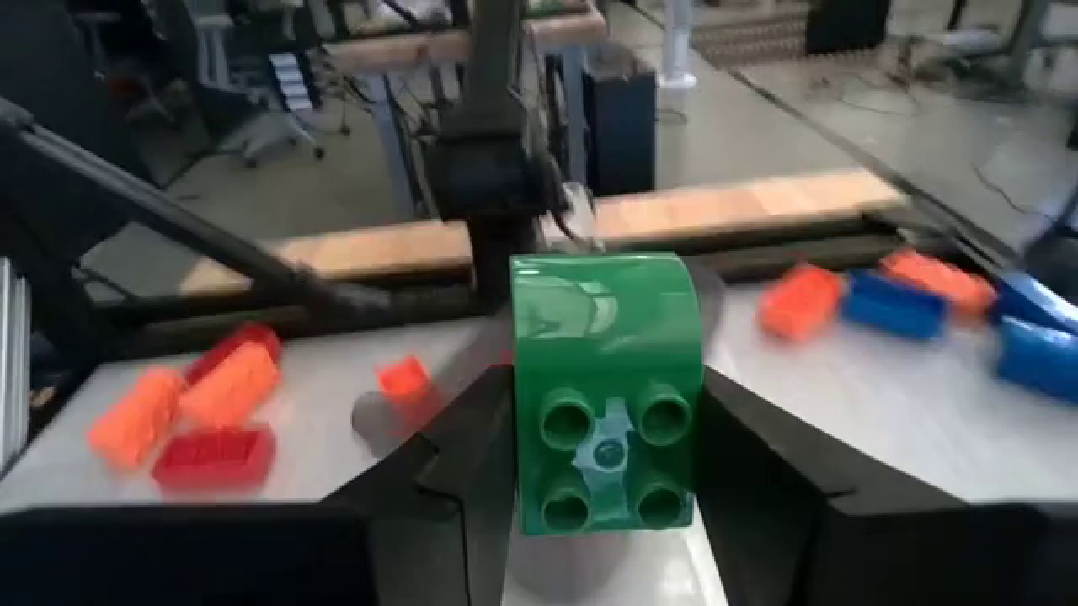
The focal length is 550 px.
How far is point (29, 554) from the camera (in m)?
0.036
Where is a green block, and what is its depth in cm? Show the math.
Position in the image: (608, 364)
Endpoints: (604, 255), (613, 529)
Size in the image = sqrt((613 - 604)^2 + (529 - 255)^2) = 274 px
True size ≈ 4.7 cm
Distance from the camera = focal length * true size / size in the image = 550 * 4.7 / 274 = 9.4 cm
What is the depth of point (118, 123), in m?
2.690
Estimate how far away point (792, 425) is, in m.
0.077
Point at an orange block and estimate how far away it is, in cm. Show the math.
Position in the image: (132, 426)
Endpoints: (121, 399), (163, 433)
Size in the image = sqrt((163 - 121)^2 + (433 - 399)^2) = 54 px
True size ≈ 3.6 cm
Distance from the camera = focal length * true size / size in the image = 550 * 3.6 / 54 = 36.7 cm
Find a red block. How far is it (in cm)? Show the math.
Position in the image: (214, 460)
Endpoints: (212, 430), (215, 489)
Size in the image = sqrt((215 - 212)^2 + (489 - 430)^2) = 59 px
True size ≈ 3.6 cm
Distance from the camera = focal length * true size / size in the image = 550 * 3.6 / 59 = 33.6 cm
